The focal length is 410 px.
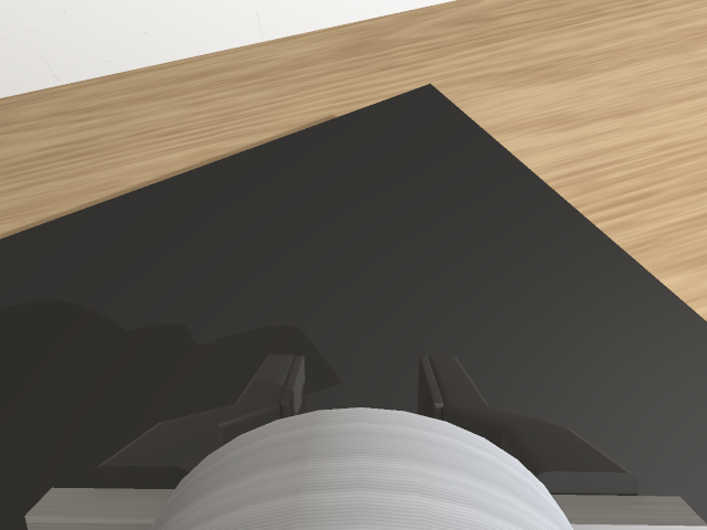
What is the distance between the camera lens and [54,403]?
0.14 metres

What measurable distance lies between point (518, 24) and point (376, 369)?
1.167 ft

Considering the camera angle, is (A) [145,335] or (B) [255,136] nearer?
(A) [145,335]

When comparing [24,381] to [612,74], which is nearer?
[24,381]

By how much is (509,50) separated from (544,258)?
9.99 inches

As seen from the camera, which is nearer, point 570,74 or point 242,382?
point 242,382

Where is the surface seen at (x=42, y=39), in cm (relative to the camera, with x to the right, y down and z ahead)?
(-35.3, -25.6, 46.8)

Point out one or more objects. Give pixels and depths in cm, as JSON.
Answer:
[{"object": "box", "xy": [347, 292], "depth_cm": 15.5}]

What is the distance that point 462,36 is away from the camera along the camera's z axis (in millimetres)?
353

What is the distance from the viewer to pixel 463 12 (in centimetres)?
37.8

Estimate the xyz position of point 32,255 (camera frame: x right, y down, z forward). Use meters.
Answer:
(-0.137, -0.004, 0.177)

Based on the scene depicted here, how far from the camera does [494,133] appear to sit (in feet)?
0.91

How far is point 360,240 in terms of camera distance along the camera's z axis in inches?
6.66

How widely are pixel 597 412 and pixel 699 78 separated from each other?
0.30m

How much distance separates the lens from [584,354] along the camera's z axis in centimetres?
13.5

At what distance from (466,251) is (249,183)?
104 millimetres

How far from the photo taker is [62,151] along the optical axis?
0.979ft

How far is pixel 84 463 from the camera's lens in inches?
4.96
